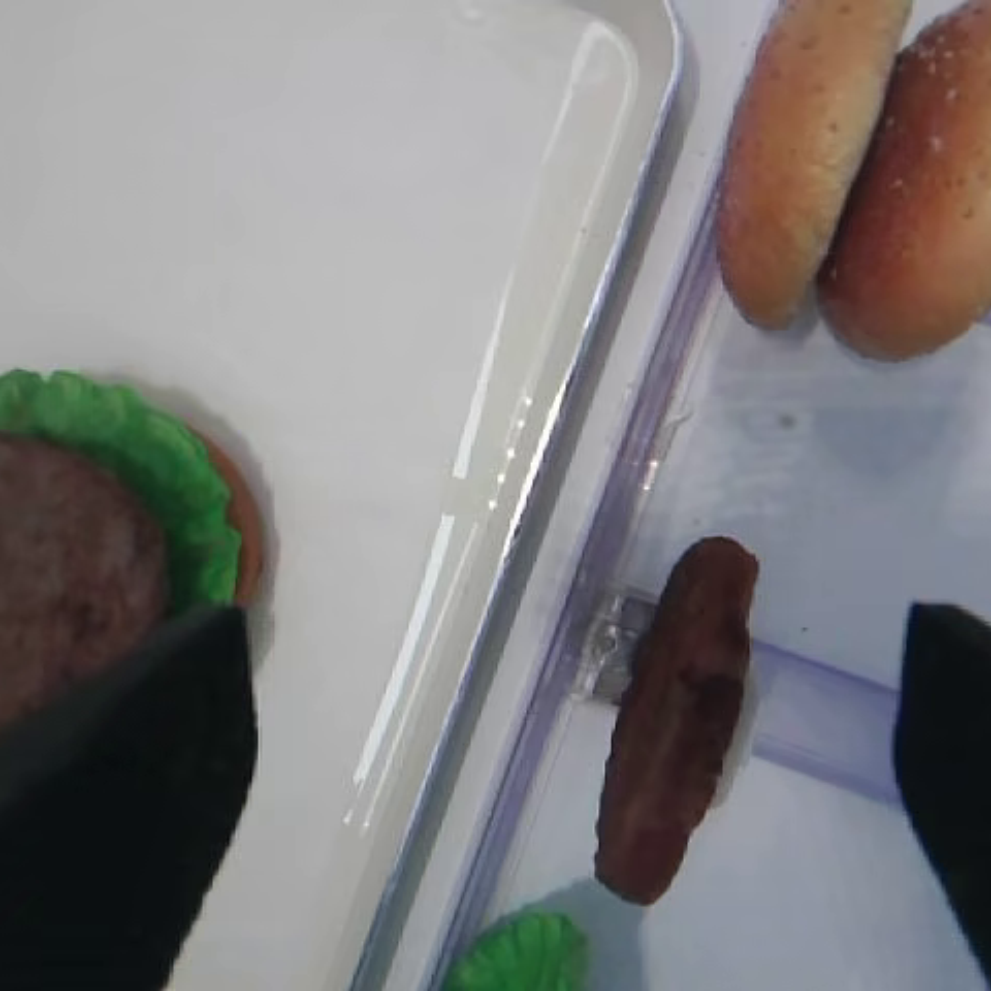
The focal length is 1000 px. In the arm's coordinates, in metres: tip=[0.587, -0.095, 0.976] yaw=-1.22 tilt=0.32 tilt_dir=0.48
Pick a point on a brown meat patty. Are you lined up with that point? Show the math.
Brown meat patty: pixel (38, 556)
Spot straight below the gripper: (597, 507)
Error right in the picture ~ -0.145 m
Error up in the picture ~ -0.010 m
Picture right, in the arm's axes = (cos(yaw), sin(yaw)) = (cos(-1.22), sin(-1.22)) = (0.344, -0.939)
Picture up, in the arm's axes = (-sin(yaw), cos(yaw)) = (0.939, 0.344)
Move = error right * picture right + error up * picture up = -0.145 * (0.344, -0.939) + (-0.010) * (0.939, 0.344) = (-0.059, 0.133) m
New position = tip + move = (0.587, -0.095) + (-0.059, 0.133) = (0.528, 0.038) m
Length of the move = sqrt((-0.059)**2 + 0.133**2) = 0.145 m
Lined up (within 0.02 m)? 0.145 >= 0.02, so no
